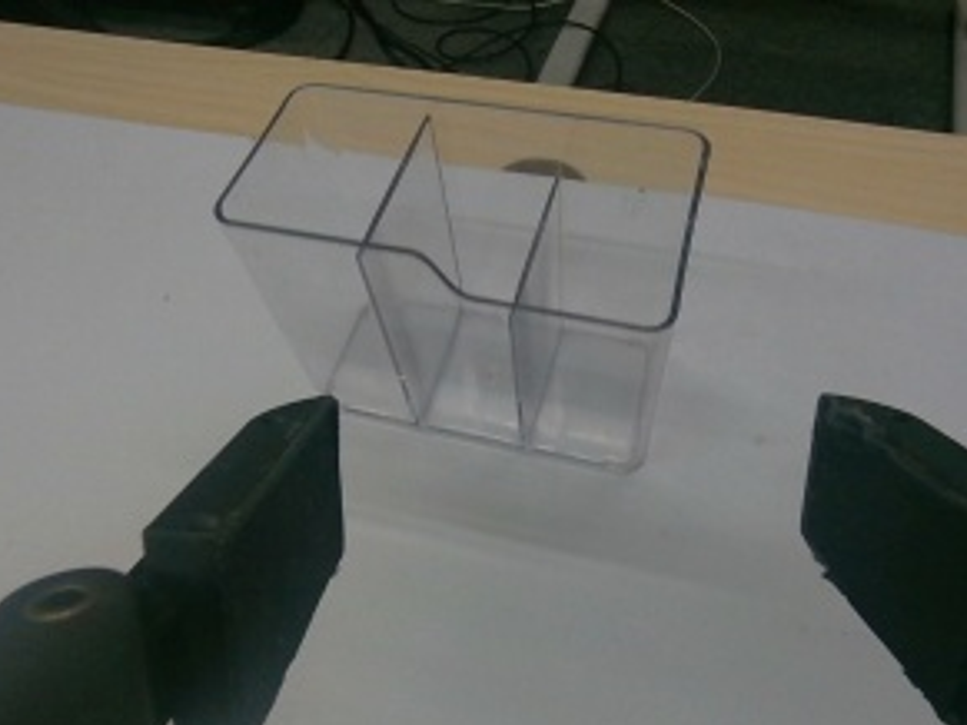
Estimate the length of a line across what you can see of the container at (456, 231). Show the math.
Real size ≈ 11.1 cm
Edges: (418, 423), (476, 105)
Size in the image = √((476 − 418)² + (423 − 105)²) = 323 px
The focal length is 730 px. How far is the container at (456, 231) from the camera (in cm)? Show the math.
Distance = focal length × real size / size in the image = 730 × 11.1 / 323 = 25.1 cm
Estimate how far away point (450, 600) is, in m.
0.240
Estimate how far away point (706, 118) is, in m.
0.392
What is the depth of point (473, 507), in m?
0.257
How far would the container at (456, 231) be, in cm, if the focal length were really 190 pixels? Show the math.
Distance = focal length × real size / size in the image = 190 × 11.1 / 323 = 6.5 cm
